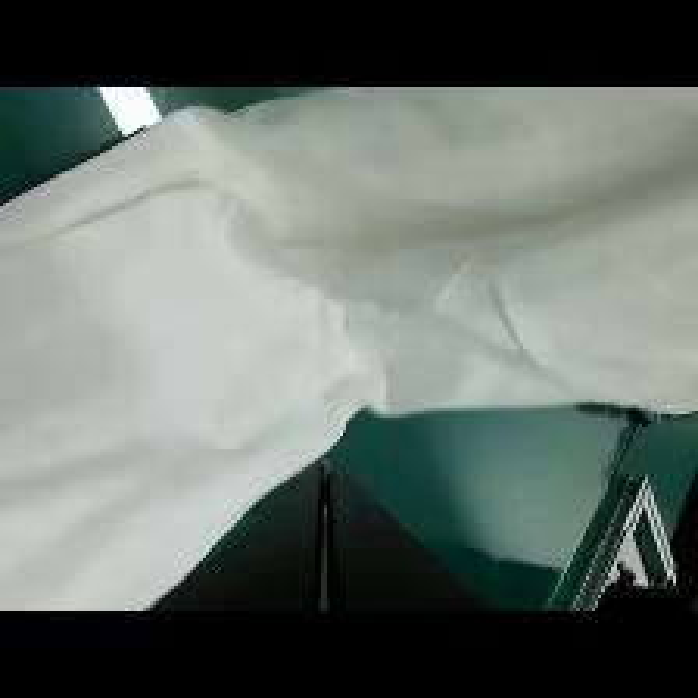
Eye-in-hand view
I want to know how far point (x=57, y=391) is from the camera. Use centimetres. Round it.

~28 centimetres

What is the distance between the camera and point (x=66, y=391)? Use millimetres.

~281 millimetres

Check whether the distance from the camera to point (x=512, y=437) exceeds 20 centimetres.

yes

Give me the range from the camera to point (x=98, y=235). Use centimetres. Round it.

~29 centimetres

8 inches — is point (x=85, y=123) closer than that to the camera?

no

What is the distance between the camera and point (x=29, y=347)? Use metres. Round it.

~0.27 metres

